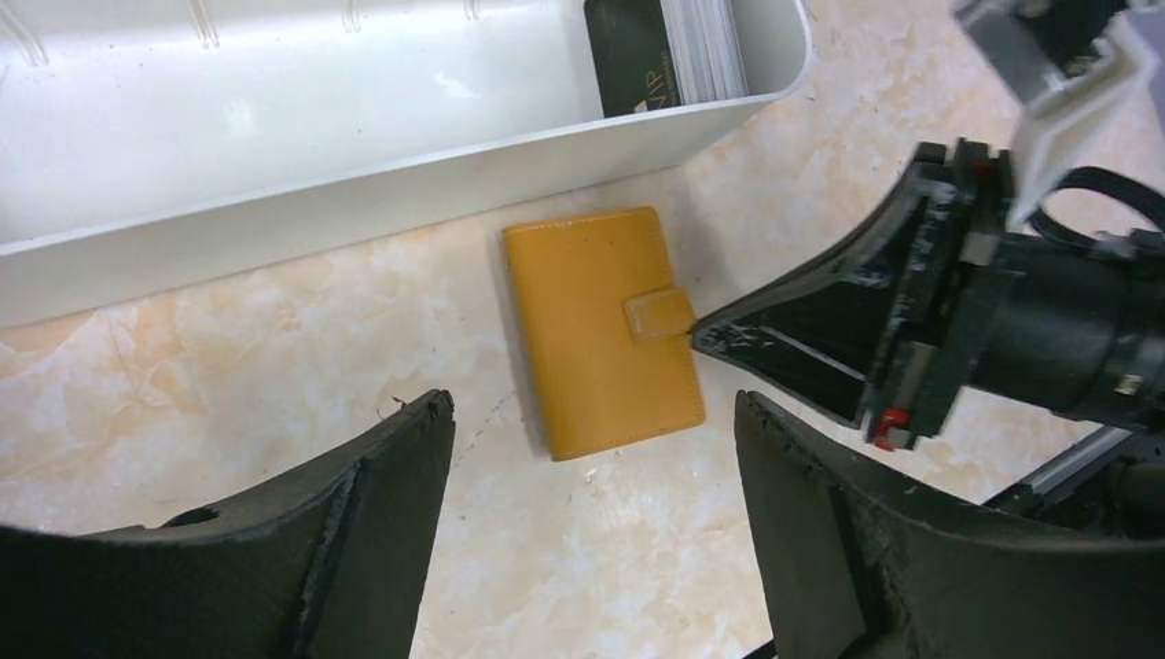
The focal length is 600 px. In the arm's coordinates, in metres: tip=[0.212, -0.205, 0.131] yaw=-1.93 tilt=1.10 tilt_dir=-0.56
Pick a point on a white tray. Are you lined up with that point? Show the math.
White tray: pixel (241, 133)
Where the gripper would land if it went straight down: (491, 423)
Gap right in the image ≈ -0.107 m
Gap up in the image ≈ 0.112 m
Image right, in the arm's axes = (cos(yaw), sin(yaw)) = (cos(-1.93), sin(-1.93)) = (-0.352, -0.936)
Image up, in the arm's axes = (-sin(yaw), cos(yaw)) = (0.936, -0.352)
Move = gap right × image right + gap up × image up = -0.107 × (-0.352, -0.936) + 0.112 × (0.936, -0.352) = (0.142, 0.061) m
Target = tip + move = (0.212, -0.205) + (0.142, 0.061) = (0.354, -0.144) m
Length of the move = √(0.142² + 0.061²) = 0.155 m
Lined up (within 0.02 m)? 0.155 ≥ 0.02, so no
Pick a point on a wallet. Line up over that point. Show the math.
Wallet: pixel (605, 309)
Where the gripper would land if it went straight down: (491, 423)
Gap right in the image ≈ 0.043 m
Gap up in the image ≈ 0.050 m
Image right, in the arm's axes = (cos(yaw), sin(yaw)) = (cos(-1.93), sin(-1.93)) = (-0.352, -0.936)
Image up, in the arm's axes = (-sin(yaw), cos(yaw)) = (0.936, -0.352)
Move = gap right × image right + gap up × image up = 0.043 × (-0.352, -0.936) + 0.050 × (0.936, -0.352) = (0.032, -0.058) m
Target = tip + move = (0.212, -0.205) + (0.032, -0.058) = (0.244, -0.263) m
Length of the move = √(0.032² + (-0.058)²) = 0.066 m
Already lined up (within 0.02 m)? 0.066 ≥ 0.02, so no
